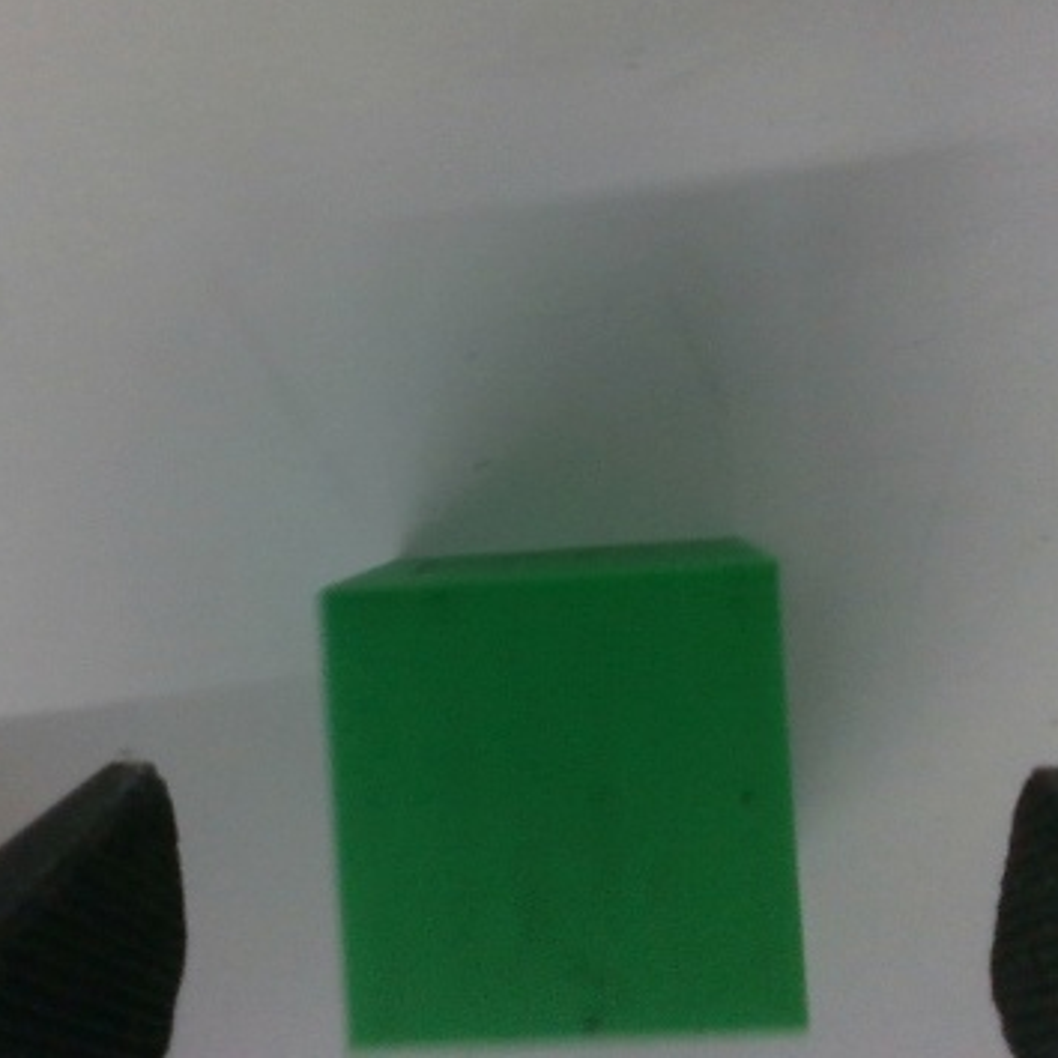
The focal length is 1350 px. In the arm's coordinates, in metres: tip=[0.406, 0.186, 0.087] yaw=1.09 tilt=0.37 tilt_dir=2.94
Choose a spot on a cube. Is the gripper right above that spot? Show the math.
Cube: at (560, 787)
Spot straight below the gripper: (599, 816)
Error right in the picture ≈ -0.004 m
Error up in the picture ≈ 0.003 m
Picture right, in the arm's axes = (cos(yaw), sin(yaw)) = (cos(1.09), sin(1.09)) = (0.462, 0.887)
Picture up, in the arm's axes = (-sin(yaw), cos(yaw)) = (-0.887, 0.462)
Move = error right · picture right + error up · picture up = -0.004 · (0.462, 0.887) + 0.003 · (-0.887, 0.462) = (-0.005, -0.002) m
Goal = tip + move = (0.406, 0.186) + (-0.005, -0.002) = (0.401, 0.184) m
Distance to move = √((-0.005)² + (-0.002)²) = 0.005 m
Lined up (within 0.02 m)? 0.005 < 0.02, so yes
